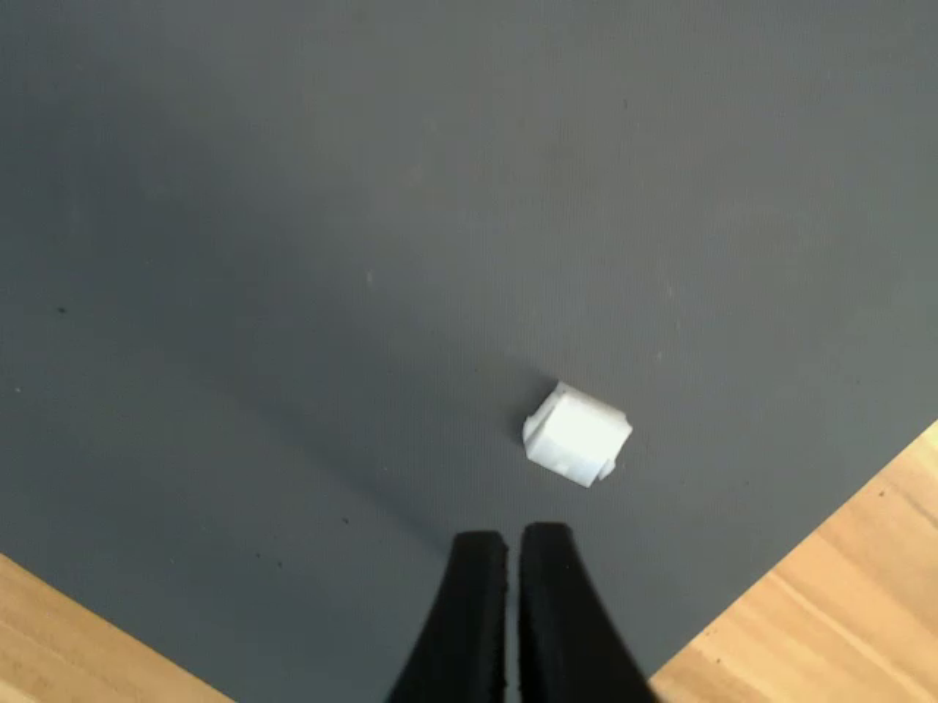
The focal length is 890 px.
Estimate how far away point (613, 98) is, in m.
0.250
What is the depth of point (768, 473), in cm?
29.2
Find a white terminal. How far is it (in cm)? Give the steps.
Location: (575, 435)
Opposite edges: (532, 415), (616, 455)
Apparent size = sqrt((616 - 532)**2 + (455 - 415)**2) = 93 px
Physical size ~ 2.9 cm
Distance = focal length * physical size / apparent size = 890 * 2.9 / 93 = 27.8 cm
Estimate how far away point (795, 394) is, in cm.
28.4
